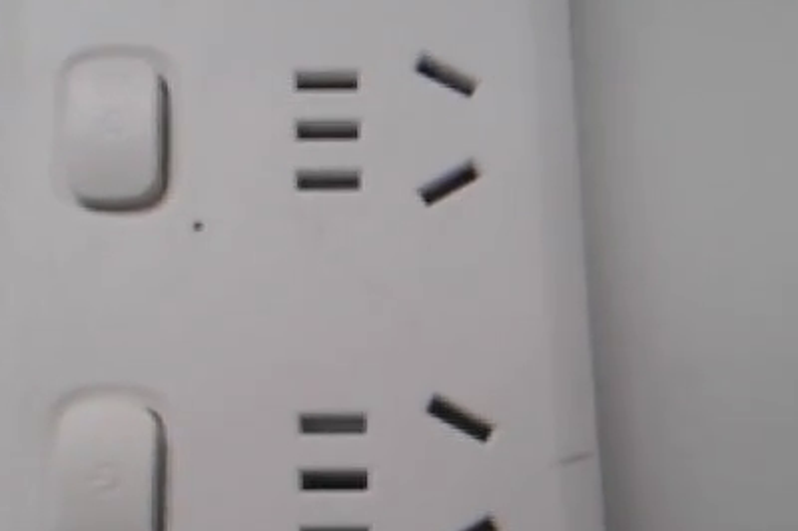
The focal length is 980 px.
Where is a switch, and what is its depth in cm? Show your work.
Position in the image: (116, 94)
Edges: (62, 131), (166, 131)
Size in the image = 166 - 62 = 104 px
True size: about 1.3 cm
Distance from the camera = focal length * true size / size in the image = 980 * 1.3 / 104 = 12.2 cm
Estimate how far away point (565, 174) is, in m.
0.119
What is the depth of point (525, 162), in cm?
11.9
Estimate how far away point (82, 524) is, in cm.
10.8
